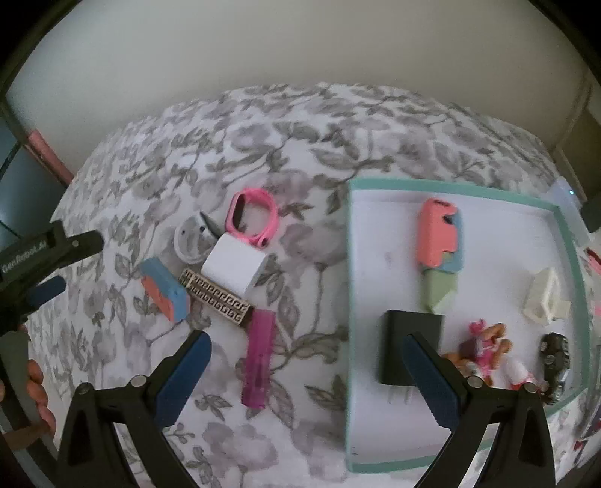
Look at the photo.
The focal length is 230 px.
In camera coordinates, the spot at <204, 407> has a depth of 16.0 centimetres.
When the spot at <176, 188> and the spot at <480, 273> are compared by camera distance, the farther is the spot at <176, 188>.
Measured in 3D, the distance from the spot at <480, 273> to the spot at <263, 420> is 22.7 centimetres.
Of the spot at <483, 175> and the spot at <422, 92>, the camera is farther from the spot at <422, 92>.
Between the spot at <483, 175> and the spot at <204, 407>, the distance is 38.9 centimetres.
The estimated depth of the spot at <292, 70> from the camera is 34.2 centimetres.
